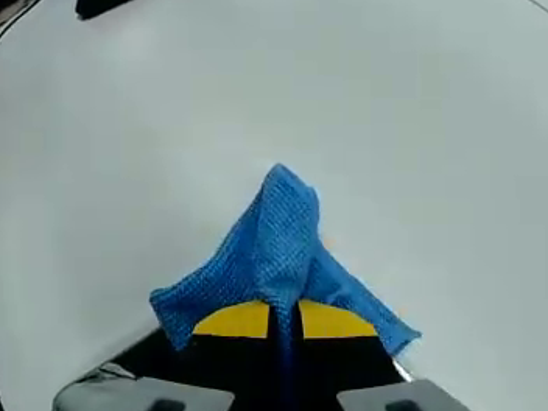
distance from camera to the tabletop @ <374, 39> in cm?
20.9 cm.
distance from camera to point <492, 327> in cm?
12.0 cm.
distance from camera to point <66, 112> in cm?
21.6 cm.
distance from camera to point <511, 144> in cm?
15.9 cm.
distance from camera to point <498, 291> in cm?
12.7 cm.
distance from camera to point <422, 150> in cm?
16.5 cm.
